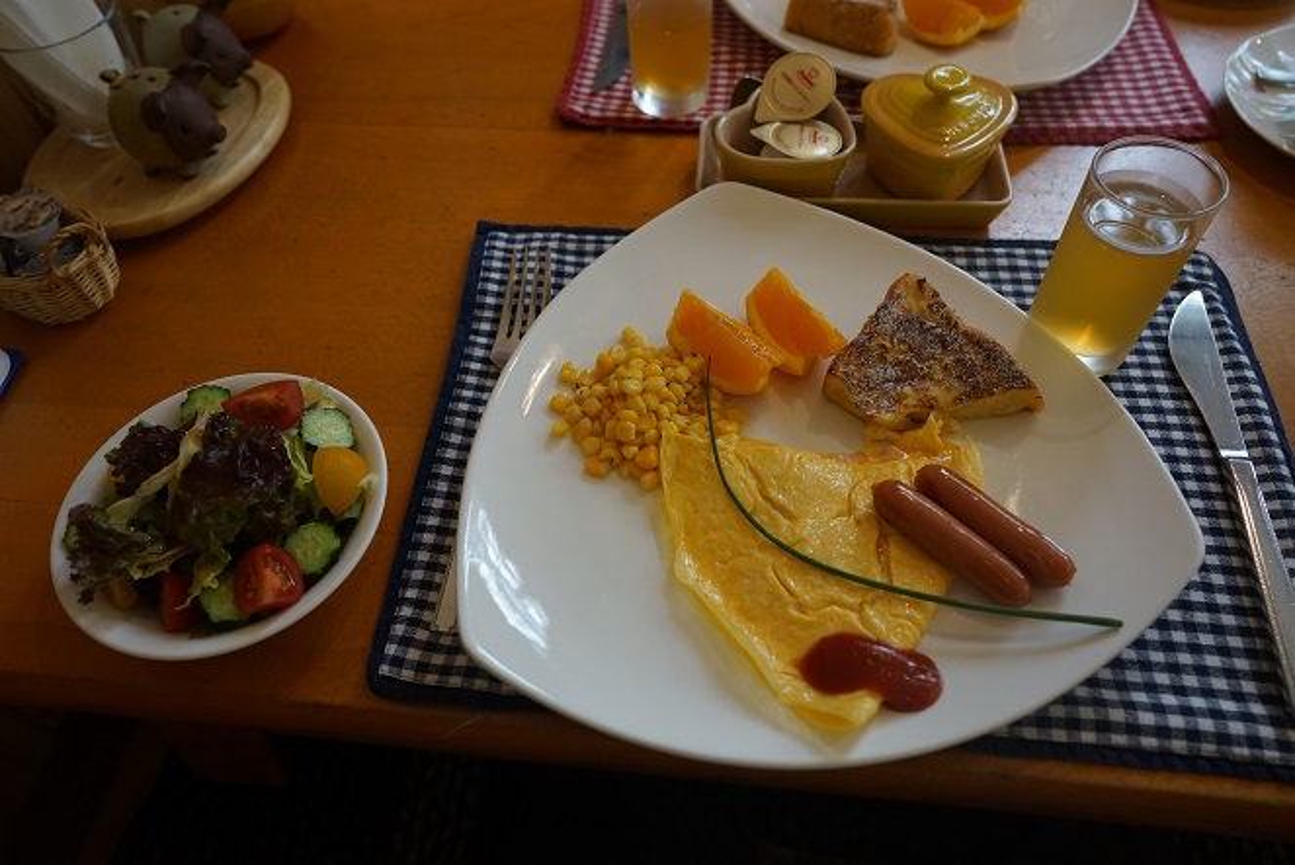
I'm wondering whether the omelette is less wide than 300 millimetres. True or false? -> true
How wide is the salad bowl located at (143, 616), so I know how far to open the claw? Roughly is fine. -> 124 millimetres
For this image, determine the depth of the white ceramic dish located at (608, 541). Roughly is fine. -> 430 millimetres
Any idea how far the salad bowl located at (143, 616) is from the white ceramic dish located at (608, 541)? Roughly is fine. -> 170 millimetres
Determine the physical width of the white ceramic dish located at (608, 541). Roughly is fine. -> 273 millimetres
